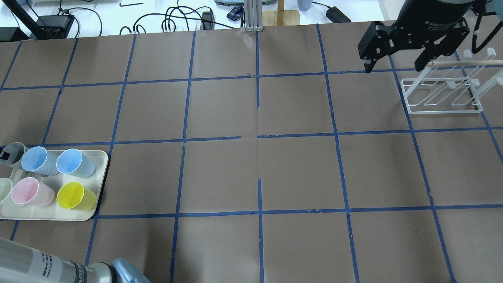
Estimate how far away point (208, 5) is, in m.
1.250
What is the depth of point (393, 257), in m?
0.720
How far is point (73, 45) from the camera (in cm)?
109.5
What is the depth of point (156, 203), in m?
0.813
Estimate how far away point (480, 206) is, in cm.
76.1
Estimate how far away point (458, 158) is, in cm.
82.2
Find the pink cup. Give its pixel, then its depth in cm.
(30, 192), 79.9 cm
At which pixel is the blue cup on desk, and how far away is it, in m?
(303, 5), 1.176 m
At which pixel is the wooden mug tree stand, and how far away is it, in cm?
(280, 17), 114.1 cm
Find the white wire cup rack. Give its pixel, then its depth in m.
(460, 89), 0.898 m
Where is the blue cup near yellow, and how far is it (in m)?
(72, 161), 0.839 m
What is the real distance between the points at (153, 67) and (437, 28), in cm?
91.9
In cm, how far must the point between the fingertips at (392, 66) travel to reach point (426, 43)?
8.7
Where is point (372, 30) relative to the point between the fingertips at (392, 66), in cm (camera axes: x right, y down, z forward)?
-7.3, -3.2, -8.3
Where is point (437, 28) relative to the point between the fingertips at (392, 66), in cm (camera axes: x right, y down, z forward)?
-0.9, -1.3, -13.7
